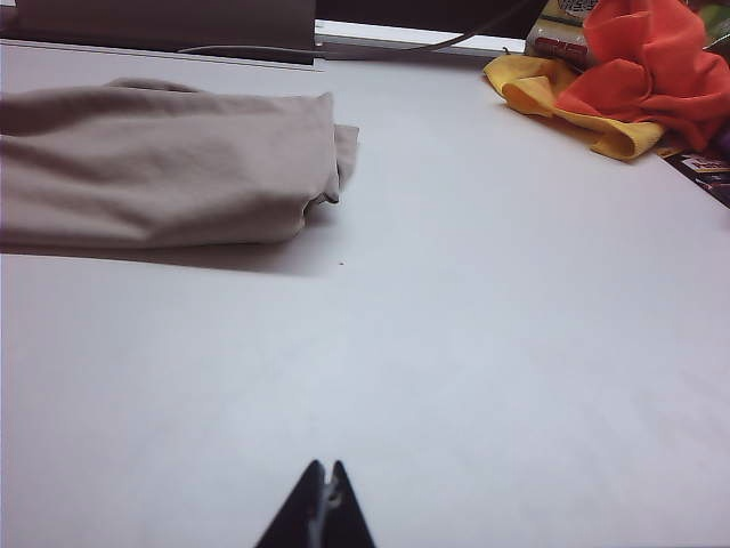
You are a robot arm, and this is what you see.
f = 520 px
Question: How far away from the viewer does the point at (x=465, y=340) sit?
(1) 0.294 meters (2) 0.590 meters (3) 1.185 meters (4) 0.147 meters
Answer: (1) 0.294 meters

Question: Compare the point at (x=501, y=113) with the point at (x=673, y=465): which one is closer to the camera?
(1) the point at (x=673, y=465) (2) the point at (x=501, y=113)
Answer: (1) the point at (x=673, y=465)

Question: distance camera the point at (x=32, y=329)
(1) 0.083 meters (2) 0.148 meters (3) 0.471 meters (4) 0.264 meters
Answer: (4) 0.264 meters

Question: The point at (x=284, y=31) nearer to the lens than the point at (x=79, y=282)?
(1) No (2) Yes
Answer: (1) No

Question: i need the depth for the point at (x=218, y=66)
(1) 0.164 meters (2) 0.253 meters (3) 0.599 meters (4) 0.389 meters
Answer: (3) 0.599 meters

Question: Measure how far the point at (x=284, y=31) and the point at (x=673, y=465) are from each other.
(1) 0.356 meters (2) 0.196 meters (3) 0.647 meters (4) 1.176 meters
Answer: (3) 0.647 meters

